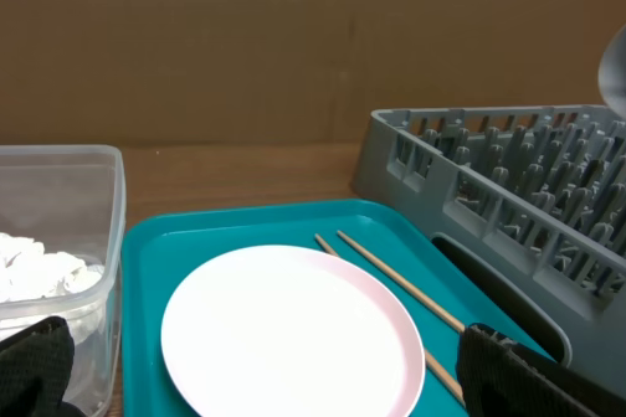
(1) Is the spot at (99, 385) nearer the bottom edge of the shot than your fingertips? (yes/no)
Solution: yes
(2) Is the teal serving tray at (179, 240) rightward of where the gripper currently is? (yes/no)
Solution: no
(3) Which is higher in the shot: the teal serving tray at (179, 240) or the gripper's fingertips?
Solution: the teal serving tray at (179, 240)
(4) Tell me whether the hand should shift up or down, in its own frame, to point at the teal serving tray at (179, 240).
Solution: down
